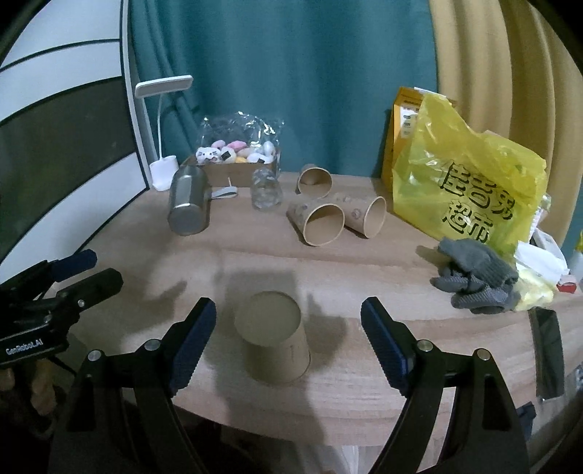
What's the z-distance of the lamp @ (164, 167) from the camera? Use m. 0.568 m
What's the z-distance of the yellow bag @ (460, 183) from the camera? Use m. 0.312 m
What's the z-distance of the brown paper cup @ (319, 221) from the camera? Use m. 0.374 m
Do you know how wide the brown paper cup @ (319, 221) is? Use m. 0.072 m
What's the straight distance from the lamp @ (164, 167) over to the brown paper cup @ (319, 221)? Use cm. 49.5 cm
